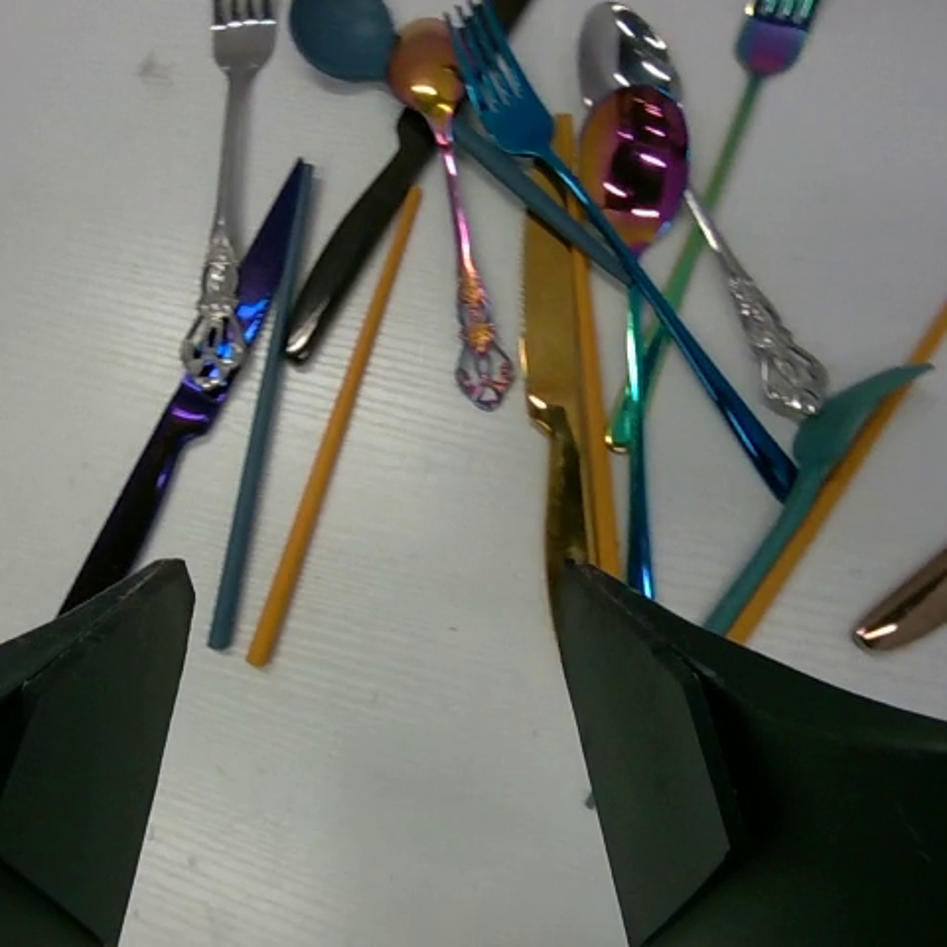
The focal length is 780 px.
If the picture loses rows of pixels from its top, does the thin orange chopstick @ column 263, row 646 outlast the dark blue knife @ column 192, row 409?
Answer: Yes
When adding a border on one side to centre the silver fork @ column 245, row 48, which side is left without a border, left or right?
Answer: Right
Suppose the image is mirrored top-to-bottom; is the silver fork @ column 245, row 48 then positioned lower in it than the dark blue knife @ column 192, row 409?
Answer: Yes
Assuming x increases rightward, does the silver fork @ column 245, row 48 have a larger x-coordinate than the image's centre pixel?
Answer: No
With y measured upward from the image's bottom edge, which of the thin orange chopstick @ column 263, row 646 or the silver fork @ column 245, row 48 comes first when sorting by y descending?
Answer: The silver fork
